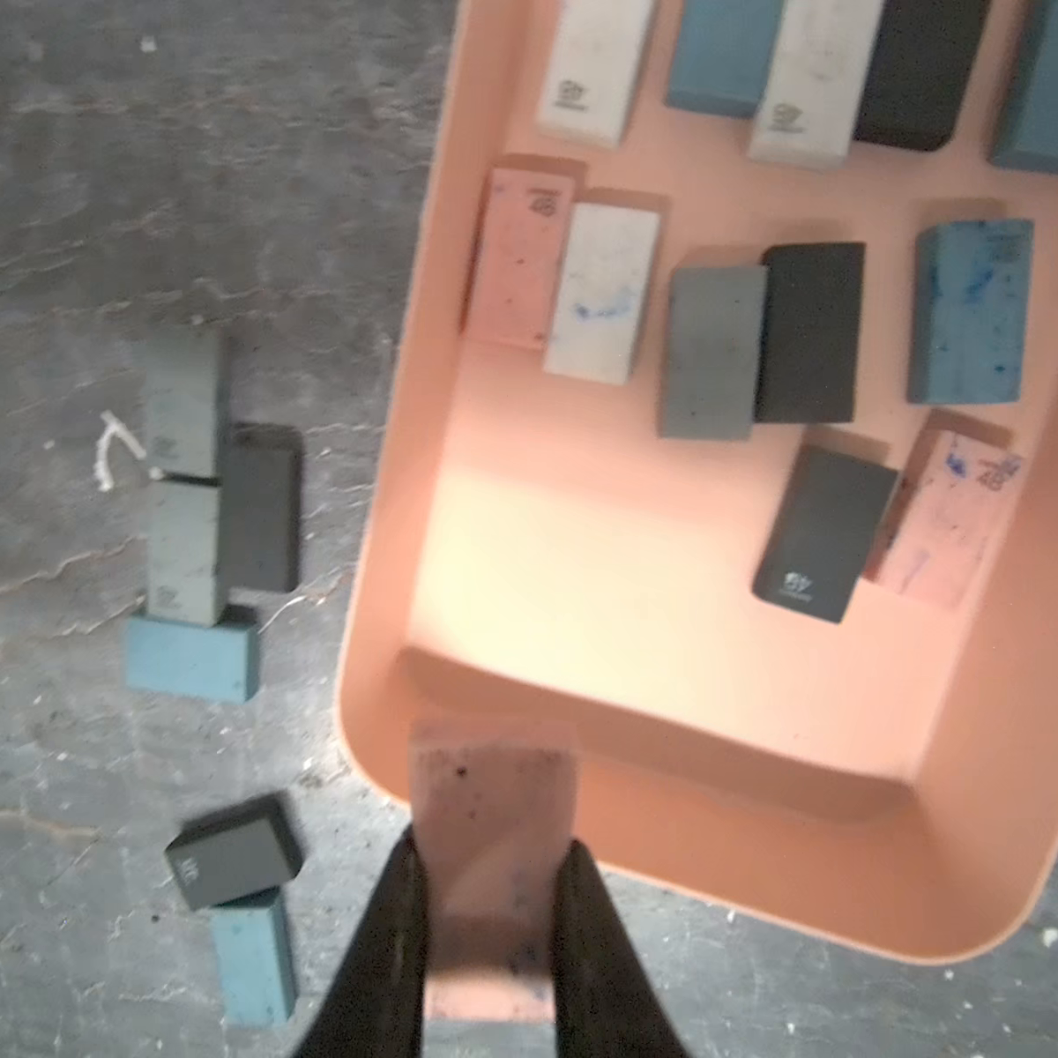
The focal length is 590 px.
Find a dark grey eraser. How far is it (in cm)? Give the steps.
Pixel: (836, 501)
Opposite edges: (777, 517), (871, 550)
Span in pixels = sqrt((871 - 777)**2 + (550 - 517)**2) = 100 px
True span ~ 2.8 cm
Distance = focal length * true span / span in pixels = 590 * 2.8 / 100 = 16.5 cm
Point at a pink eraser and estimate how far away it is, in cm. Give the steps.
Pixel: (530, 200)
Opposite edges: (477, 249), (561, 265)
Span in pixels = sqrt((561 - 477)**2 + (265 - 249)**2) = 86 px
True span ~ 2.5 cm
Distance = focal length * true span / span in pixels = 590 * 2.5 / 86 = 17.2 cm
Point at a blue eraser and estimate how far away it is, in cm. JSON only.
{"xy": [971, 255], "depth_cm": 16.0}
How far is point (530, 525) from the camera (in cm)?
19.4
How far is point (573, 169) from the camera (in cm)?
17.7
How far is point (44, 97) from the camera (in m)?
0.20
